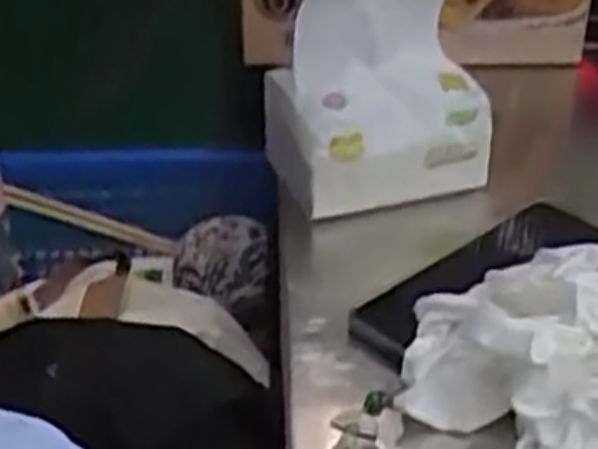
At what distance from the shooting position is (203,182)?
85.5 cm

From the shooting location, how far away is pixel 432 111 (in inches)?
27.11

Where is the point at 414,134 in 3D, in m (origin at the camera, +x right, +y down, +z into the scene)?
(0.071, -0.055, 0.690)

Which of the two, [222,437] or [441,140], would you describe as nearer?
[222,437]

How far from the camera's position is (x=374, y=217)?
69.2 cm

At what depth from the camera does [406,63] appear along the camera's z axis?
27.83 inches

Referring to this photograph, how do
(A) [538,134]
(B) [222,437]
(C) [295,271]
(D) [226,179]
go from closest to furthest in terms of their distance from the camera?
1. (B) [222,437]
2. (C) [295,271]
3. (D) [226,179]
4. (A) [538,134]

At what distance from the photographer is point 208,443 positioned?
560mm

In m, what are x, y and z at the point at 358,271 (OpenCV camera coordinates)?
(0.036, 0.028, 0.668)

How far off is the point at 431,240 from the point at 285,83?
0.132 m

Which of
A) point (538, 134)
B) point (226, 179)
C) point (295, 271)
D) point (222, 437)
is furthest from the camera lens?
point (538, 134)

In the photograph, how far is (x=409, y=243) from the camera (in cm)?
69.7

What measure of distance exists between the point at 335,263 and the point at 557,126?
347mm

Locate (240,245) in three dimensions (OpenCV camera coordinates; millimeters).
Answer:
(-43, 15, 832)

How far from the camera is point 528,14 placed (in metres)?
0.872

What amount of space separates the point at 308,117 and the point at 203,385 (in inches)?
6.82

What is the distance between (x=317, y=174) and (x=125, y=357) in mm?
154

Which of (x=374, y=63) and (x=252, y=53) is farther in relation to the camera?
(x=252, y=53)

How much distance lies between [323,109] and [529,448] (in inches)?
9.62

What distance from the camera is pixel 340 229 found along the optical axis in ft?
2.253

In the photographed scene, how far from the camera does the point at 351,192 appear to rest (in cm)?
67.7

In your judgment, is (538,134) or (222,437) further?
(538,134)

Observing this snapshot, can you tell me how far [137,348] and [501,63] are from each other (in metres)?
0.410
